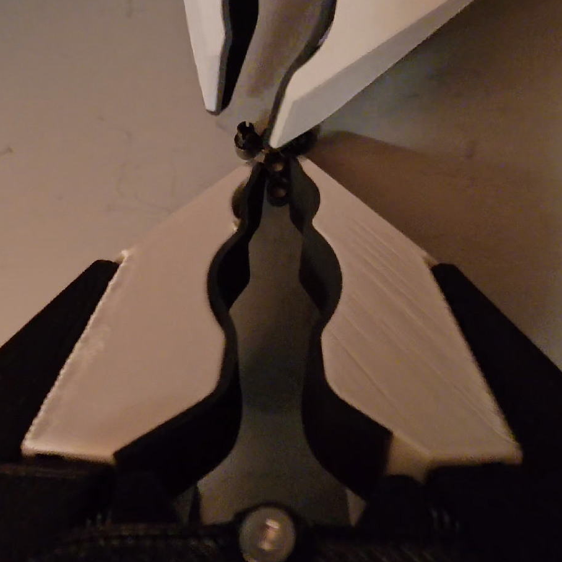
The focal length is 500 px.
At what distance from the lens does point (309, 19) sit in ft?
0.52

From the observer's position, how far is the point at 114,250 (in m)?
0.15

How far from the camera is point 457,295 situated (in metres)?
0.09

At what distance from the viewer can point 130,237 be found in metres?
0.15

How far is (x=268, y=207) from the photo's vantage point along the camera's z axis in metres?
0.15

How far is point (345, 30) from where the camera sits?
9.5 cm

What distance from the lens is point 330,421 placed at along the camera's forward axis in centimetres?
7.4

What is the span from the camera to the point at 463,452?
6.8 centimetres
